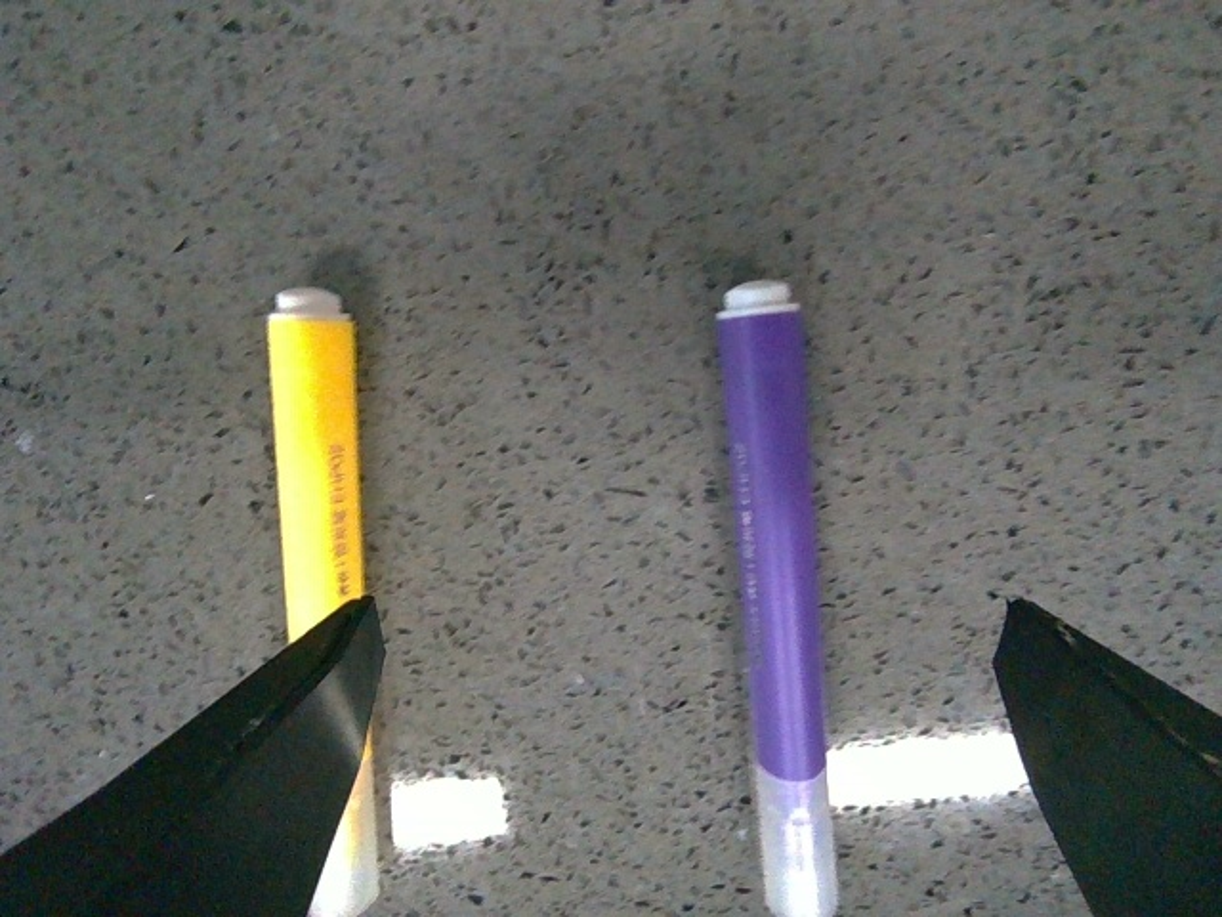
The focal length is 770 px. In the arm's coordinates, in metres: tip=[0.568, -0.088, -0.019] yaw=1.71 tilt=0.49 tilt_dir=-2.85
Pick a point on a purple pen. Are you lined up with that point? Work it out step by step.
Purple pen: pixel (772, 572)
Going straight down, the gripper lands at: (672, 564)
Gap right in the image ≈ 0.018 m
Gap up in the image ≈ 0.000 m
Image right, in the arm's axes = (cos(yaw), sin(yaw)) = (cos(1.71), sin(1.71)) = (-0.139, 0.990)
Image up, in the arm's axes = (-sin(yaw), cos(yaw)) = (-0.990, -0.139)
Move = gap right * image right + gap up * image up = 0.018 * (-0.139, 0.990) + 0.000 * (-0.990, -0.139) = (-0.003, 0.018) m
Goal = tip + move = (0.568, -0.088) + (-0.003, 0.018) = (0.565, -0.070) m
Length of the move = sqrt((-0.003)^2 + 0.018^2) = 0.018 m
Lined up (within 0.02 m)? 0.018 < 0.02, so yes
